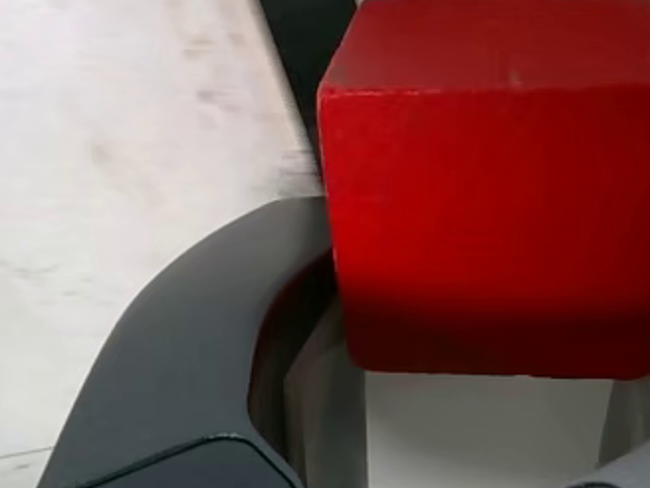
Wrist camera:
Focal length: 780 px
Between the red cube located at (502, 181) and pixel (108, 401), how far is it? Around 5.0 centimeters.
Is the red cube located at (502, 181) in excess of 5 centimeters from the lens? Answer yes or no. Yes.
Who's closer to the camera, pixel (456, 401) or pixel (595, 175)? Pixel (595, 175).
